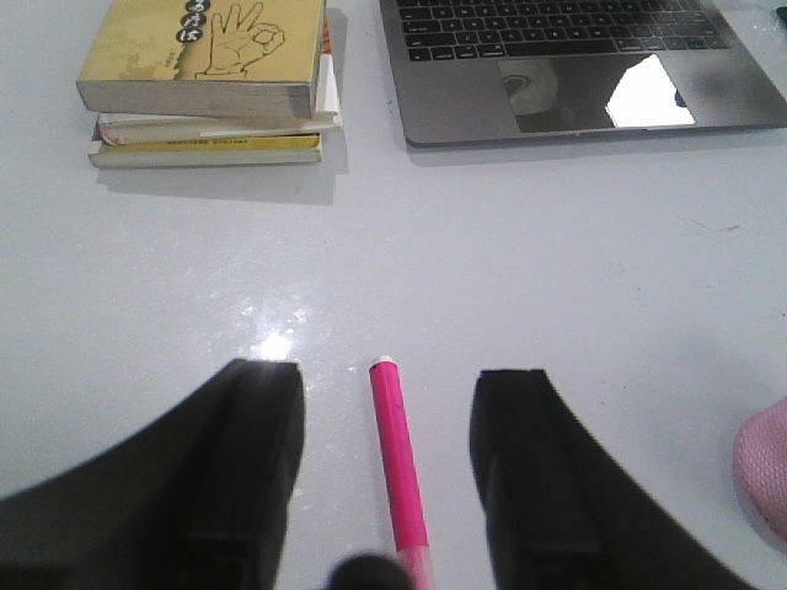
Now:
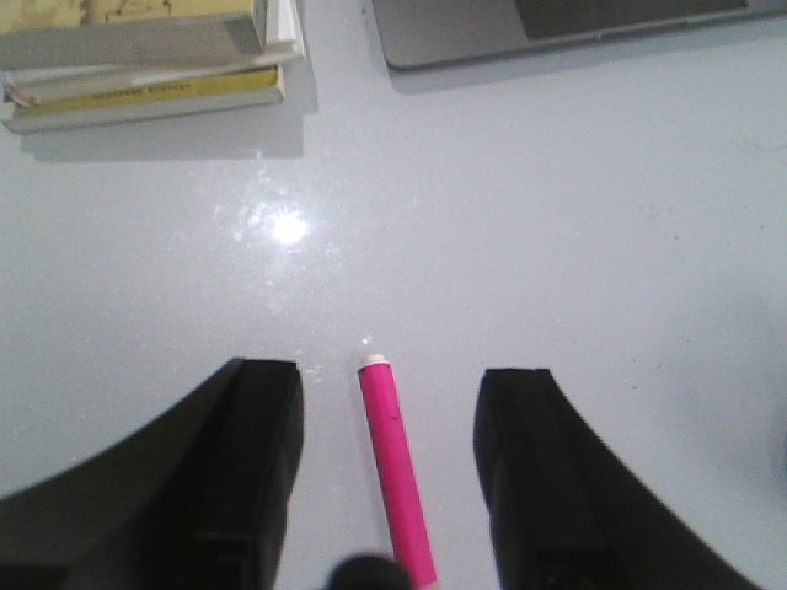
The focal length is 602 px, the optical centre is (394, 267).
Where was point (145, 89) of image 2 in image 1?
[210, 140]
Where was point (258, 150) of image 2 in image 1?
[296, 197]
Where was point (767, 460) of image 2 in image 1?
[718, 472]
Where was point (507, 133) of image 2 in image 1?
[501, 200]
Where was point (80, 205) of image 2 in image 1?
[142, 226]
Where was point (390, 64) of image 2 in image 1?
[409, 141]
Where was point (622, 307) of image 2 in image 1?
[594, 340]
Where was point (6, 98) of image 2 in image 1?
[97, 137]
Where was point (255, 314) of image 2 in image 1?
[282, 321]
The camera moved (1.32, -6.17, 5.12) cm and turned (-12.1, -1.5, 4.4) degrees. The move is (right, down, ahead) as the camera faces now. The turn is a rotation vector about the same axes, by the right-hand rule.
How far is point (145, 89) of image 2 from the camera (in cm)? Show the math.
In image 1: (210, 140)
Lens distortion: small
Corrected for the turn = (210, 140) rotated by (12.1, 1.5, -4.4) degrees = (200, 16)
Shift in y = 16 − 89 = -73 px
Pixels from centre = 16 − 267 = -251 px
Depth = (focal length × move down − pixels from centre × move ahead) / shift = (602 × (-6.17) − (-251) × 5.12) / (-73) = (-3714.34 − (-1285.12)) / (-73) = -2429.22 / (-73) = 33.3 cm
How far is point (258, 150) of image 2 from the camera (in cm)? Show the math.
In image 1: (296, 197)
Lens distortion: small
Corrected for the turn = (296, 197) rotated by (12.1, 1.5, -4.4) degrees = (298, 71)
Shift in y = 71 − 150 = -79 px
Pixels from centre = 71 − 267 = -196 px
Depth = (focal length × move down − pixels from centre × move ahead) / shift = (602 × (-6.17) − (-196) × 5.12) / (-79) = (-3714.34 − (-1003.52)) / (-79) = -2710.82 / (-79) = 34.3 cm
